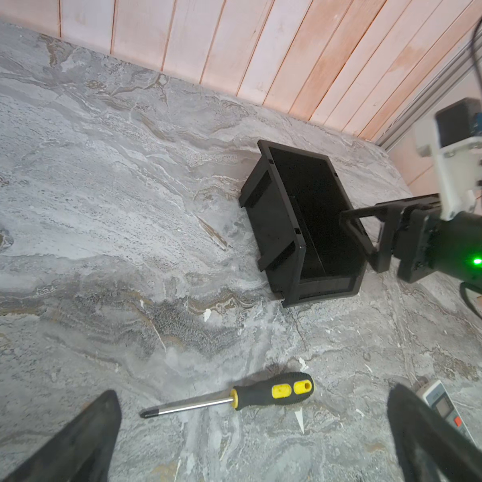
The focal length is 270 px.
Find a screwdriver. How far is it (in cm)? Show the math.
Position in the image: (286, 389)
Edges: (142, 418), (313, 383)
Size in pixels = √((313 − 142)² + (418 − 383)²) = 175 px
True size ≈ 15.1 cm
Distance from the camera = focal length × true size / size in pixels = 270 × 15.1 / 175 = 23.3 cm
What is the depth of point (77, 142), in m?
0.290
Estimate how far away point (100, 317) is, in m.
0.222
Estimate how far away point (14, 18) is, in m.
0.340
